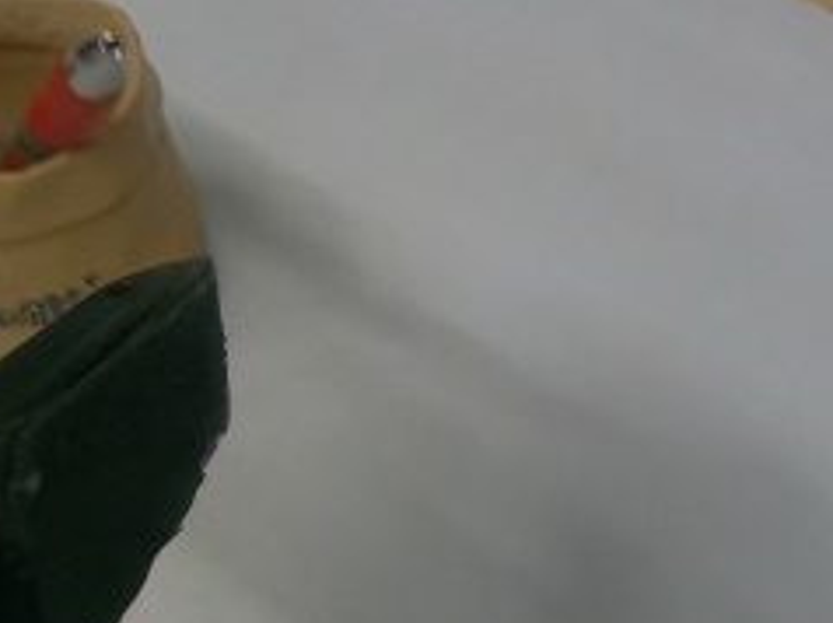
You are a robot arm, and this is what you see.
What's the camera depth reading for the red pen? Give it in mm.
155 millimeters, roughly.
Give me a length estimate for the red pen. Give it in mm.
Looks like 31 millimeters.
